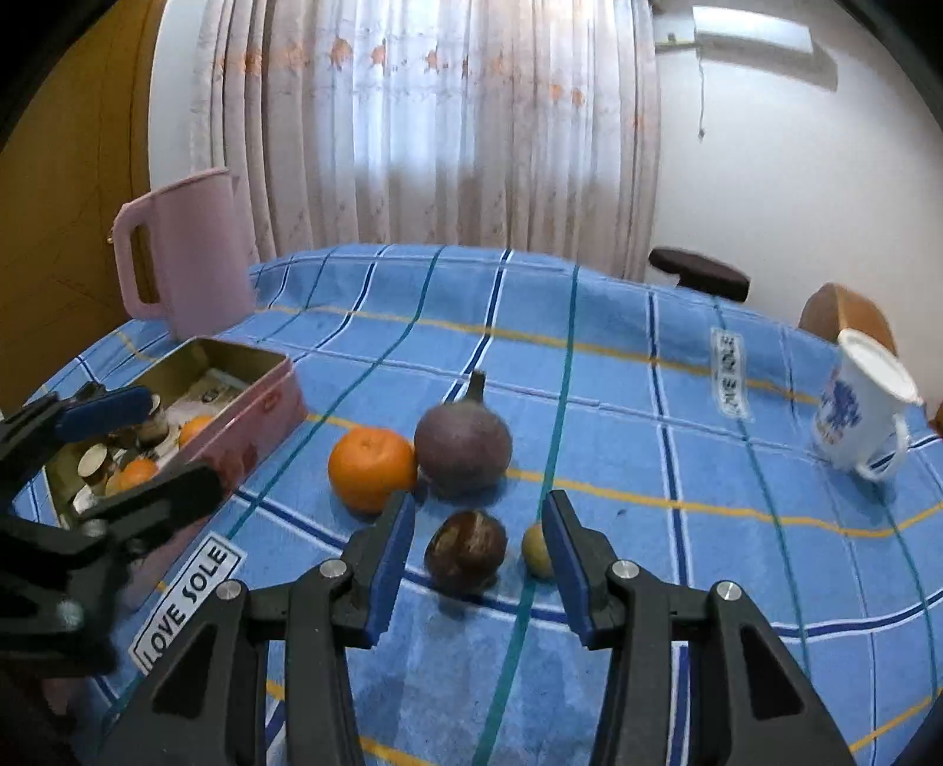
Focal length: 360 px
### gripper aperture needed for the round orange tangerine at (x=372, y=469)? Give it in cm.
It measures about 4.6 centimeters.

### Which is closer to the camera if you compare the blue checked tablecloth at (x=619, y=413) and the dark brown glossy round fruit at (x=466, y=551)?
The dark brown glossy round fruit sits closer.

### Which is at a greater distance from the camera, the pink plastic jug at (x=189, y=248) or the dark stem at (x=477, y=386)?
That's the pink plastic jug.

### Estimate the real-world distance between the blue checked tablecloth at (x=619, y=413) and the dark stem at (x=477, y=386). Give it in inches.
About 4.7 inches.

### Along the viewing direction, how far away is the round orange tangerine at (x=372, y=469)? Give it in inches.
The camera is 6.5 inches from the round orange tangerine at (x=372, y=469).

